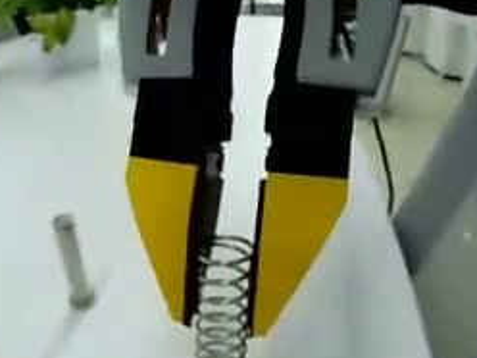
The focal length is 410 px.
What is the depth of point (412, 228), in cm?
28.5
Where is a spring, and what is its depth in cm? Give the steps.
Position in the image: (224, 310)
Endpoints: (197, 312), (249, 315)
Size in pixels = √((249 - 197)² + (315 - 312)²) = 52 px
Physical size ≈ 1.5 cm
Depth = focal length · physical size / size in pixels = 410 · 1.5 / 52 = 11.8 cm
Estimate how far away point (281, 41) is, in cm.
10.3
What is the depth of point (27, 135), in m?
0.47
